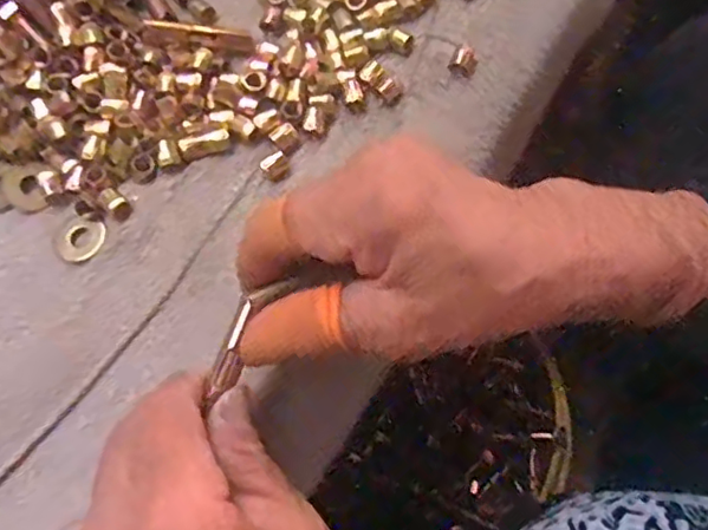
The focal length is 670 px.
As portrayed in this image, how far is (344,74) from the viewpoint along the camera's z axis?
0.29 metres

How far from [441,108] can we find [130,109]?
13.3 centimetres

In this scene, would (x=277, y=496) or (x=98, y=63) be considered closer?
(x=277, y=496)

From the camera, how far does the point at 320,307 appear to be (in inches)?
8.57

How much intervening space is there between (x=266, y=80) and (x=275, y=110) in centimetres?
1.7

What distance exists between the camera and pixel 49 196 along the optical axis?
0.943ft

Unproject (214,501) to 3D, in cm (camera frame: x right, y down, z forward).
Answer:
(-3.7, 6.3, 18.8)

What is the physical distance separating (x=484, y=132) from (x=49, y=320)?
19.4 centimetres

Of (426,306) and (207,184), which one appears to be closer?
(426,306)

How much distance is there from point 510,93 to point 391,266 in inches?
5.21

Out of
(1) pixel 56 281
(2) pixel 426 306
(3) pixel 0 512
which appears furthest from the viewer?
(1) pixel 56 281

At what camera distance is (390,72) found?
295mm

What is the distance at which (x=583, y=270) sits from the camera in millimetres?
214

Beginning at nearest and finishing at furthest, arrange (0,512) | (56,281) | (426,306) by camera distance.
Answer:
(426,306)
(0,512)
(56,281)

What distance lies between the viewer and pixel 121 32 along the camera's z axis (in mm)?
300

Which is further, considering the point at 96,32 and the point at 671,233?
the point at 96,32

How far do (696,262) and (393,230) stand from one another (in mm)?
104

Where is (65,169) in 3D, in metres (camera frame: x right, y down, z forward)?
(-0.120, -0.041, 0.288)

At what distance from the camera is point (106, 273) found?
10.83 inches

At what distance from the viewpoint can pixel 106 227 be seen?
11.04 inches

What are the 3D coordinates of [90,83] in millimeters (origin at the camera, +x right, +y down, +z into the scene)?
(-112, -79, 290)

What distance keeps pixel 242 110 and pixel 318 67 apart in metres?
0.04

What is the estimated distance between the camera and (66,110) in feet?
0.95
